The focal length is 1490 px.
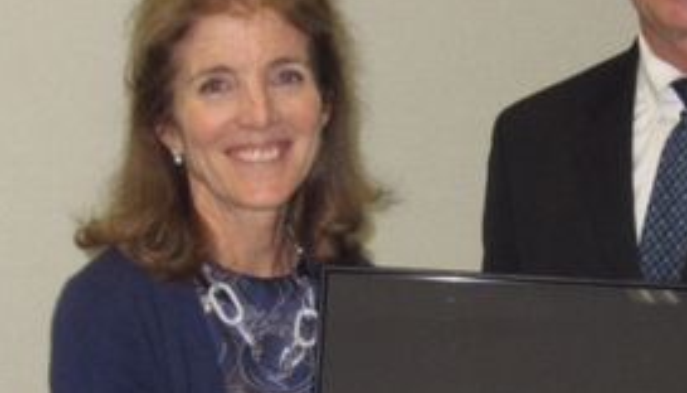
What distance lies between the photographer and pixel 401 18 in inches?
110

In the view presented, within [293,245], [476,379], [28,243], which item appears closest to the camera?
[476,379]

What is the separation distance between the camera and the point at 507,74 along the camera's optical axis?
9.21ft

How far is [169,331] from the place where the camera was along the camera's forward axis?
1.67 meters

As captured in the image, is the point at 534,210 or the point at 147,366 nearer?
the point at 147,366

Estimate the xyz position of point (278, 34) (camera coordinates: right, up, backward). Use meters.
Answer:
(-0.07, 0.19, -1.71)

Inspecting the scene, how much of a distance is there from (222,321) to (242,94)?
258 millimetres

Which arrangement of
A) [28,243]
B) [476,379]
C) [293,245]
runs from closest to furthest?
1. [476,379]
2. [293,245]
3. [28,243]

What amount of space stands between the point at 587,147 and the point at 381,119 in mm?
937

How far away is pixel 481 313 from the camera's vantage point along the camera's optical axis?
1603 mm

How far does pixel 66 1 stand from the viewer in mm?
2751

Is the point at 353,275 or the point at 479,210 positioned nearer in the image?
the point at 353,275

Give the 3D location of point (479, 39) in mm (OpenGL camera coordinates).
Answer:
(257, 297, -2804)

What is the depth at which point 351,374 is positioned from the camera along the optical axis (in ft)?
5.27

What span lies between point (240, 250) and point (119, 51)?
1051mm

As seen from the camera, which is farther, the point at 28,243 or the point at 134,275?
the point at 28,243

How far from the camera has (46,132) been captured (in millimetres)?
2765

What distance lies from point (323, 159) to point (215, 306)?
313 millimetres

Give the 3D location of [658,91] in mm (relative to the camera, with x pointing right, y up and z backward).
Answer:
(404, 134, -1889)

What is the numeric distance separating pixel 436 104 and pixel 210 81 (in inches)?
45.5

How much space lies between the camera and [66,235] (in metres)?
2.78

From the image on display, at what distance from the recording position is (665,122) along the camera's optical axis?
187cm

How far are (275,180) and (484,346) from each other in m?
0.31
